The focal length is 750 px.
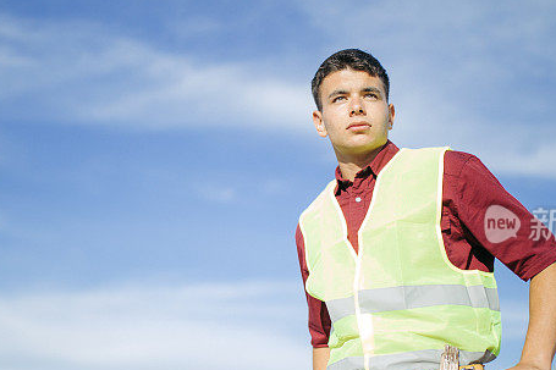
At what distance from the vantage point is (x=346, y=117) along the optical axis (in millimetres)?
2861

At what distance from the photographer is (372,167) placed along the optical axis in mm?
2857

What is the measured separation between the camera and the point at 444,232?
8.29ft

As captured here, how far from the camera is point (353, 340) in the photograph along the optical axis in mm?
2537

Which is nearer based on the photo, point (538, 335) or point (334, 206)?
point (538, 335)

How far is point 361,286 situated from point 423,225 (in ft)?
0.97

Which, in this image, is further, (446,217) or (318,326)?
(318,326)

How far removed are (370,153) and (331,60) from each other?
0.41 m

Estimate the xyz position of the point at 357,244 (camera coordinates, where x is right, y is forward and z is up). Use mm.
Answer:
(285, 2702, -215)

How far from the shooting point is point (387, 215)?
2.60 meters

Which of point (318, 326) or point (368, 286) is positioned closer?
point (368, 286)

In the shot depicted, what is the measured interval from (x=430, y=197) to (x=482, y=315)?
42 cm

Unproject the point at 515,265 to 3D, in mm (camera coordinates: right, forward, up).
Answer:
(757, 2412, -258)

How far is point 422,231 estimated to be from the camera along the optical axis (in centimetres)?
251

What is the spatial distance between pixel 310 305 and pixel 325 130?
72cm

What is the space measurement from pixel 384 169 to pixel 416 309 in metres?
0.58

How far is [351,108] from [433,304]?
0.84 m

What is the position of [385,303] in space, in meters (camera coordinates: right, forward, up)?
(0.36, 2.48, -0.39)

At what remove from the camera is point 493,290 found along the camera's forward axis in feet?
8.26

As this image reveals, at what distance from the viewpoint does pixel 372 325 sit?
97.8 inches

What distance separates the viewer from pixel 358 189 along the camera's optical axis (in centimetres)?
287
